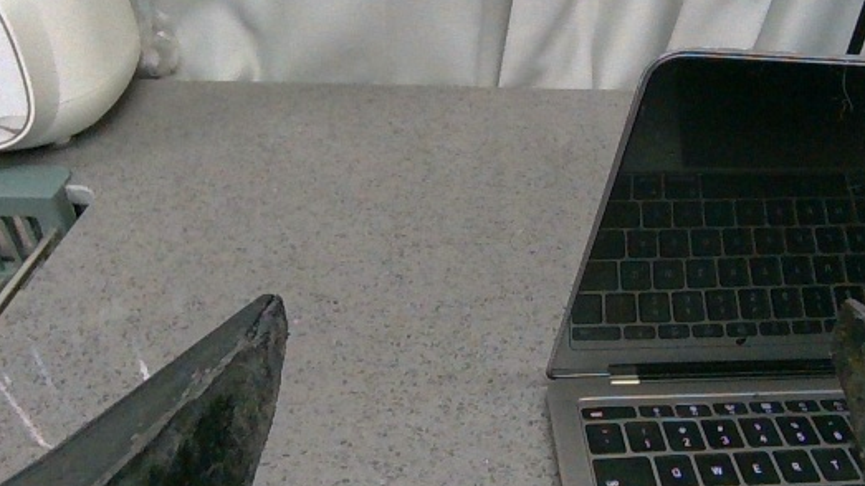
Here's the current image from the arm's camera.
the laptop seen at [670, 440] left or right of hand: Right
required vertical end effector shift to the laptop seen at [670, 440], wrist frame: 20 cm down
